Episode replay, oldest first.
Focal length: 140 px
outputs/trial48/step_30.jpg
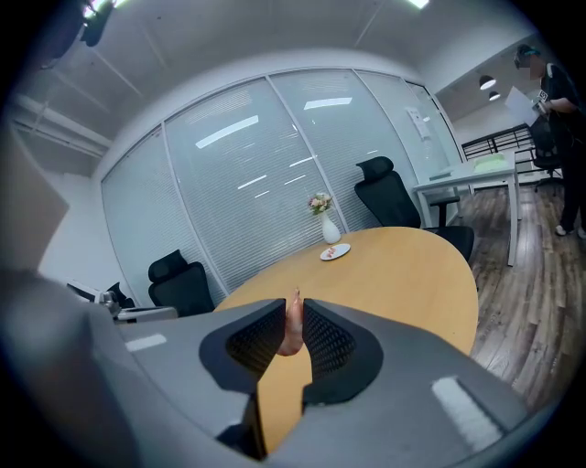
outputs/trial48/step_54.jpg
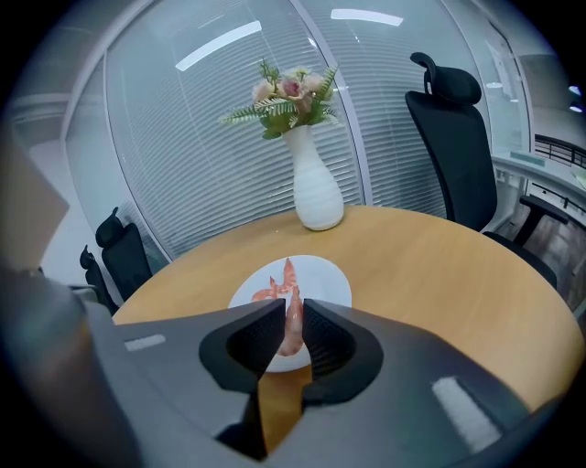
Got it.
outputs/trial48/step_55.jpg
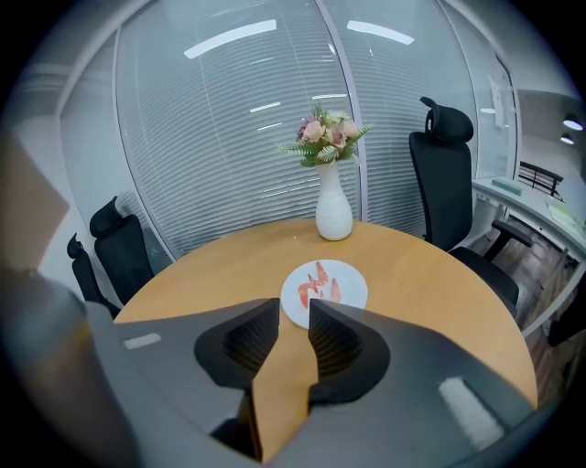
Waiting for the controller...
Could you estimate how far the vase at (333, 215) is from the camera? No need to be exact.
Approximately 13in

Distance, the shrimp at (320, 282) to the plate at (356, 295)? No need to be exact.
Approximately 3in

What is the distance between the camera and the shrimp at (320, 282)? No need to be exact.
Approximately 10in

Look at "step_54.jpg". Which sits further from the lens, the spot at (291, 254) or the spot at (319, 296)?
The spot at (291, 254)

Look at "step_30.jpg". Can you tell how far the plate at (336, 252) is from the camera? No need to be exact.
Approximately 25in

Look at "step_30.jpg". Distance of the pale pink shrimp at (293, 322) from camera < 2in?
No

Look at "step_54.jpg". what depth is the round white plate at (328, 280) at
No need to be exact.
Approximately 6in

